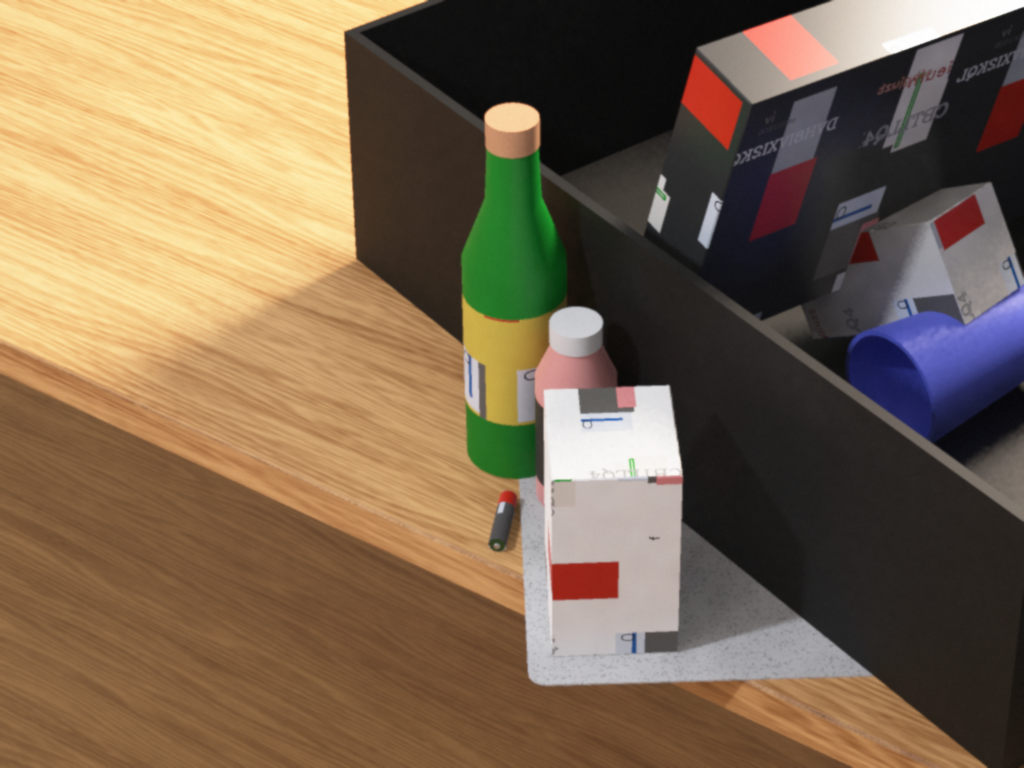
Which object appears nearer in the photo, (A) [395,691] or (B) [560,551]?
(B) [560,551]

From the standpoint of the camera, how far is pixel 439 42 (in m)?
1.873

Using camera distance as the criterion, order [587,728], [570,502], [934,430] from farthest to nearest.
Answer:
[587,728] → [934,430] → [570,502]

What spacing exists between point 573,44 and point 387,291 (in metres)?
0.208

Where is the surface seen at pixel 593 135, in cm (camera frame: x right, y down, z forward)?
(5.5, -16.8, 200.1)

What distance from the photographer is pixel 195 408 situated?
5.929 ft

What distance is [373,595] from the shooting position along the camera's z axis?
2.863 m

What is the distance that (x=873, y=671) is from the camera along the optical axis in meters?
1.605

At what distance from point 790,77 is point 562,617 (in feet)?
1.044

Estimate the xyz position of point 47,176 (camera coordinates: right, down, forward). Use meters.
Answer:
(-0.316, -0.141, 2.017)

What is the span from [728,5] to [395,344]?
35.9 centimetres

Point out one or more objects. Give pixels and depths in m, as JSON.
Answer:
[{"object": "bottle", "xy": [509, 296], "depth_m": 1.667}, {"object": "box", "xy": [924, 265], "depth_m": 1.739}]

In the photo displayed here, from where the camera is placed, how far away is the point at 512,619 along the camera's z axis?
283.3cm

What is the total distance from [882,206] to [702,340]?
195 mm

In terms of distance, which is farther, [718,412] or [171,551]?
[171,551]

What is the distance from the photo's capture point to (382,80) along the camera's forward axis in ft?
5.944

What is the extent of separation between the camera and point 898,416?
1.775 m

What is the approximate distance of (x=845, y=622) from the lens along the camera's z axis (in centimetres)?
161.0
